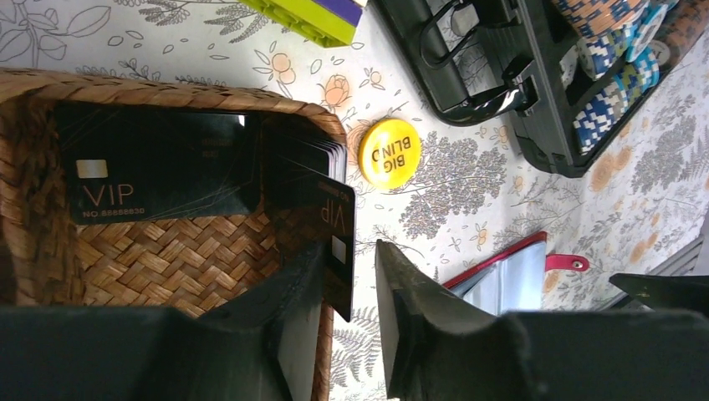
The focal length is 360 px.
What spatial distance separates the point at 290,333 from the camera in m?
0.07

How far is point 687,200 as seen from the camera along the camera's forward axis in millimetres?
578

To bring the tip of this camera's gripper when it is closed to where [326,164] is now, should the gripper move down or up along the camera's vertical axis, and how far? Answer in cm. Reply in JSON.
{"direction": "up", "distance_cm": 3.4}

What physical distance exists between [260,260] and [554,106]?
22.7 centimetres

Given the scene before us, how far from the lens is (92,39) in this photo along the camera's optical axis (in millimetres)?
159

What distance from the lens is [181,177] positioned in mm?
182

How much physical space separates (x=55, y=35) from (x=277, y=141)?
0.10 metres

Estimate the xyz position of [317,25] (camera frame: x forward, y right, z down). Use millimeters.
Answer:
(175, -19, -87)

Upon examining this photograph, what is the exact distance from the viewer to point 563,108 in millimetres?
257

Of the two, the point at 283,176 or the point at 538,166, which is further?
the point at 538,166

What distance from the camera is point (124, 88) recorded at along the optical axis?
0.12 m

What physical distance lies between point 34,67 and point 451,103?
0.22 metres

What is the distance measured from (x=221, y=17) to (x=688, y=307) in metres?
0.44

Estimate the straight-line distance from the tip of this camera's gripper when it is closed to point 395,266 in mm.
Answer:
42

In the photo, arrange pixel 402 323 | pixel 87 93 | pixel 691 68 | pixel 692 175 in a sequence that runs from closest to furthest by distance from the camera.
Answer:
pixel 402 323 < pixel 87 93 < pixel 691 68 < pixel 692 175

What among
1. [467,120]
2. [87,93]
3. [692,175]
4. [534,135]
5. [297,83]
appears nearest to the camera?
[87,93]

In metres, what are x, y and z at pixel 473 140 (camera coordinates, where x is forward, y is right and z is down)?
(0.296, 0.097, -0.052)

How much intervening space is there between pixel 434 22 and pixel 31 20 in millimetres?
194

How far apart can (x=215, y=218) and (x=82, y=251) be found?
0.07 metres

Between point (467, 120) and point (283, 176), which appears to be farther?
point (467, 120)

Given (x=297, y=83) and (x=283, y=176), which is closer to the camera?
(x=283, y=176)

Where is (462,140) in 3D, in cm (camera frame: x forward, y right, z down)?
(29.0, 8.6, -5.1)

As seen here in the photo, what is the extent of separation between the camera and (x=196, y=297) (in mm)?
218

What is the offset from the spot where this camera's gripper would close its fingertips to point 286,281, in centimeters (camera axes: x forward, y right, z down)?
(-5.3, -1.7, 0.2)

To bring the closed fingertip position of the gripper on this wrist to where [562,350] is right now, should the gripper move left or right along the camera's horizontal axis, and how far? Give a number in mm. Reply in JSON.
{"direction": "right", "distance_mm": 20}

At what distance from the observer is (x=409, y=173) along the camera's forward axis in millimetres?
265

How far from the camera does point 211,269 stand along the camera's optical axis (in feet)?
0.71
